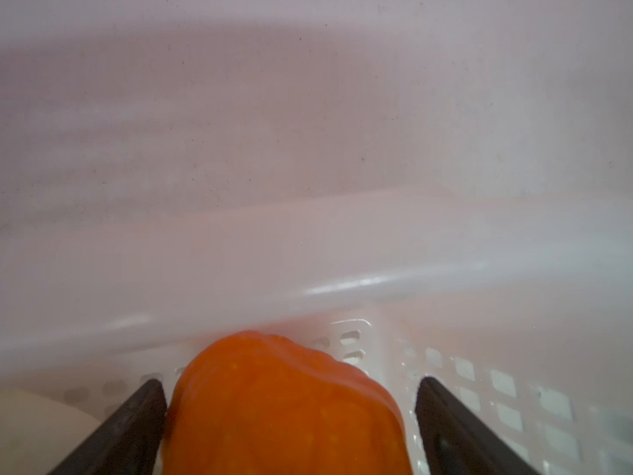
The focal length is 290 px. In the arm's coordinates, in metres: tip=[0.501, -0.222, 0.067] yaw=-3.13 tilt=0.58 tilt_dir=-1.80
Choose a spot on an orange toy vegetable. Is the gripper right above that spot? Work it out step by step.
Orange toy vegetable: at (281, 421)
Going straight down, the gripper lands at: (288, 399)
Gap right in the picture ≈ -0.005 m
Gap up in the picture ≈ 0.006 m, after correcting for the viewing angle (in raw pixels, the point is below the landing spot)
Picture right, in the arm's axes = (cos(yaw), sin(yaw)) = (cos(-3.13), sin(-3.13)) = (-1.000, -0.012)
Picture up, in the arm's axes = (-sin(yaw), cos(yaw)) = (0.012, -1.000)
Move = gap right × picture right + gap up × picture up = -0.005 × (-1.000, -0.012) + 0.006 × (0.012, -1.000) = (0.005, -0.006) m
Goal = tip + move = (0.501, -0.222) + (0.005, -0.006) = (0.506, -0.228) m
Length of the move = √(0.005² + (-0.006)²) = 0.008 m
Lined up (within 0.02 m)? 0.008 < 0.02, so yes
